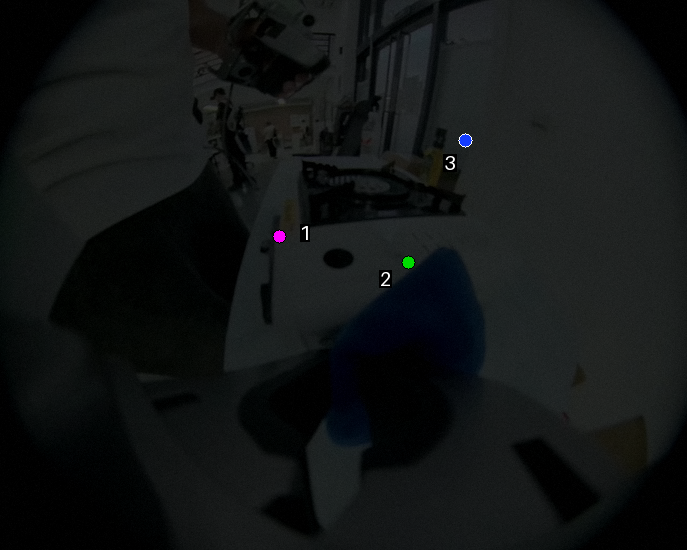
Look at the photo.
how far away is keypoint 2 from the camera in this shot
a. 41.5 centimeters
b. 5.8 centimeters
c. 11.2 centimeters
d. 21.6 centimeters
c
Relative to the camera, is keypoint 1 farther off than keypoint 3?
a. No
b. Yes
a
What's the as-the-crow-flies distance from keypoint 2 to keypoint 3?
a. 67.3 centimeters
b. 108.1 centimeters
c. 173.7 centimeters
c
